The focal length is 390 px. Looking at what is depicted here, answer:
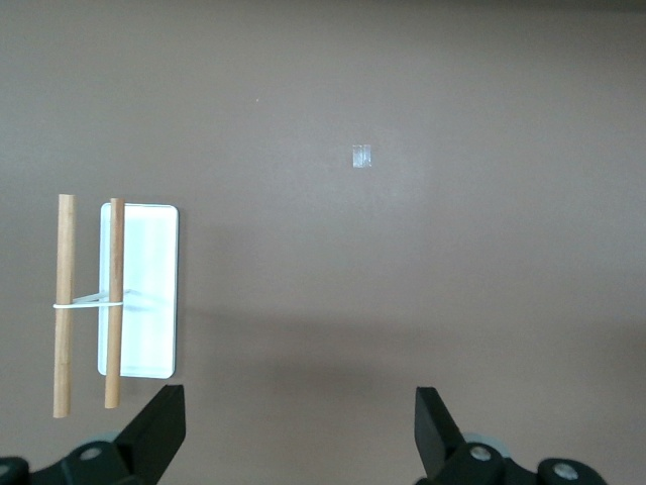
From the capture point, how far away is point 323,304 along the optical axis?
53.9cm

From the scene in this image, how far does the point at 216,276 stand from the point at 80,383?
0.25m

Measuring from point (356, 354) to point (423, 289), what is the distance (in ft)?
0.42

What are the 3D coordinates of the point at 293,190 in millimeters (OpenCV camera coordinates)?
(-45, -77, 537)

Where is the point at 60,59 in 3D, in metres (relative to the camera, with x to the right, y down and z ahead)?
(-0.372, -0.262, 0.542)

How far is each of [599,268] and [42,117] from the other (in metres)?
0.80

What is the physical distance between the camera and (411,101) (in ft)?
1.73

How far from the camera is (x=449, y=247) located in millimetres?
532

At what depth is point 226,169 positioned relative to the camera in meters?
0.54

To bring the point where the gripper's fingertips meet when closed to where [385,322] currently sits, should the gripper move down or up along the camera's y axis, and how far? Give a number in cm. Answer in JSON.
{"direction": "down", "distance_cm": 4.2}

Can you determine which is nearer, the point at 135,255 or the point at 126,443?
the point at 126,443

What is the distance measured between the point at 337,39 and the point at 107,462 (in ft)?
1.80

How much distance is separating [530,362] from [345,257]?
29.1 centimetres

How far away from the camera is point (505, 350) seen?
0.53 m

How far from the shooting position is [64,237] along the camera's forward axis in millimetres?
413

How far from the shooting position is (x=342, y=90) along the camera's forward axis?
20.89 inches

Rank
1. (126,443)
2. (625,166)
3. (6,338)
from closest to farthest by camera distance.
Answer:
(126,443)
(625,166)
(6,338)

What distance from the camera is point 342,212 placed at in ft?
1.76

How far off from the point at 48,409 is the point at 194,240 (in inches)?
12.71

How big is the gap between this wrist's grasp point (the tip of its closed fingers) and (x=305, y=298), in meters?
0.38

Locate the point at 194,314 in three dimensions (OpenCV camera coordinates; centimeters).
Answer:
(-18.4, 9.5, 54.5)

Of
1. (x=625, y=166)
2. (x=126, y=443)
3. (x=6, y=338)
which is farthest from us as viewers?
(x=6, y=338)

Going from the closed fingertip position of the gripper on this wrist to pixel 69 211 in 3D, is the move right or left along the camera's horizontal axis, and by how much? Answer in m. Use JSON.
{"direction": "left", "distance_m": 0.263}

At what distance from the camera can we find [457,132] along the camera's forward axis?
0.53 m

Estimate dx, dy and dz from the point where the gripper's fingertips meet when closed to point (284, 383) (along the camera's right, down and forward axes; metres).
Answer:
(-0.048, 0.128, 0.379)

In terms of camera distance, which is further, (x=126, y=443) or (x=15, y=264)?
(x=15, y=264)
